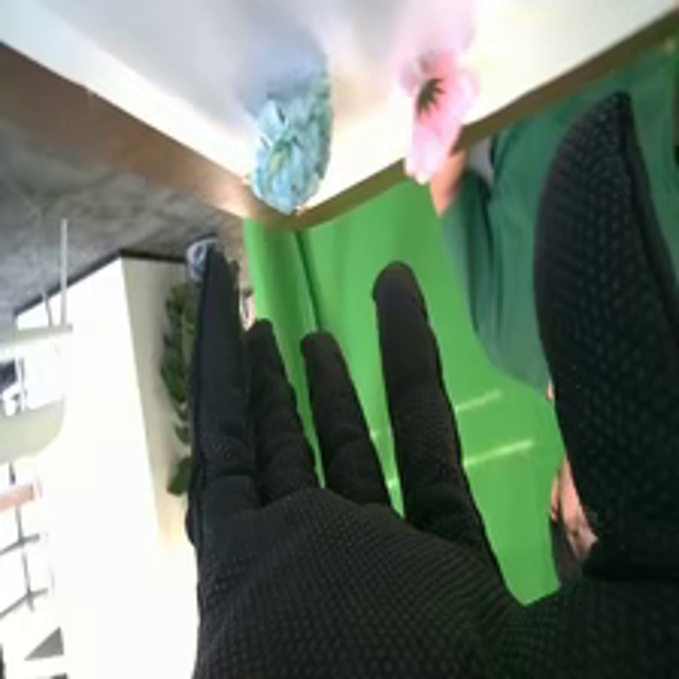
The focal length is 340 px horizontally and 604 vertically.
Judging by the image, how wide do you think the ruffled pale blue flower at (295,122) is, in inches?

Approximately 1.2 in.

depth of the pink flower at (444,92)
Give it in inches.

Approximately 7.1 in.

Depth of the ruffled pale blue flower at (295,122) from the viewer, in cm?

It's roughly 15.1 cm from the lens.

